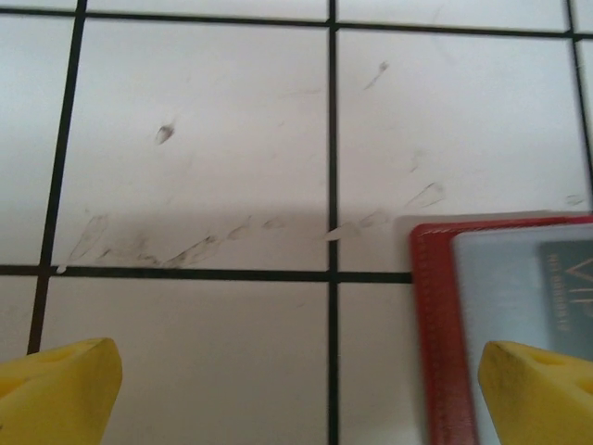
The spot at pixel (431,231) appears at a camera distance of 12.8 centimetres.
The camera is separated from the spot at pixel (374,383) by 12.3 centimetres.
In this photo, of the spot at pixel (447,73) and the spot at pixel (447,373), the one closer to the camera is the spot at pixel (447,373).
The image puts the spot at pixel (125,94) at a depth of 13.8 centimetres.
